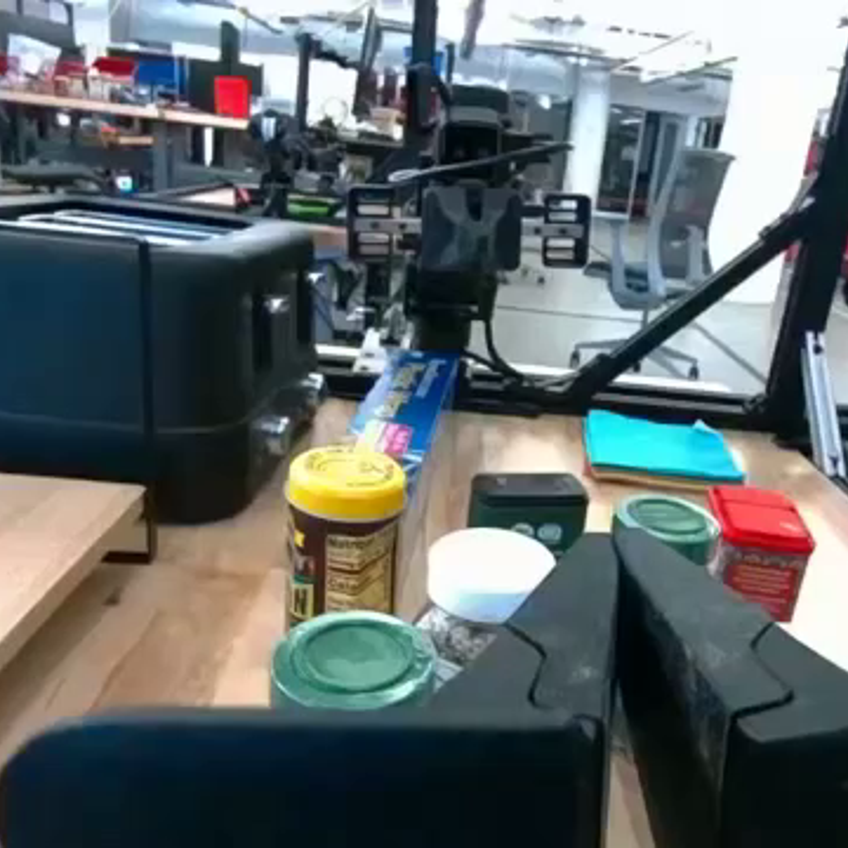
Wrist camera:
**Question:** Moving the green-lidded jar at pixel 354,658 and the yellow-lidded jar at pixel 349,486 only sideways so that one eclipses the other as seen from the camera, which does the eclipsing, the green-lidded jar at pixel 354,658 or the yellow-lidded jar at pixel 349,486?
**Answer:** the green-lidded jar

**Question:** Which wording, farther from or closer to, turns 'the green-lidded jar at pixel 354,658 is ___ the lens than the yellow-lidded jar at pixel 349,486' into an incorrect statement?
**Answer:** farther from

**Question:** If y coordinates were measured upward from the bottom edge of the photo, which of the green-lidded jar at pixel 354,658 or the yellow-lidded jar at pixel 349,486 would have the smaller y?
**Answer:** the green-lidded jar

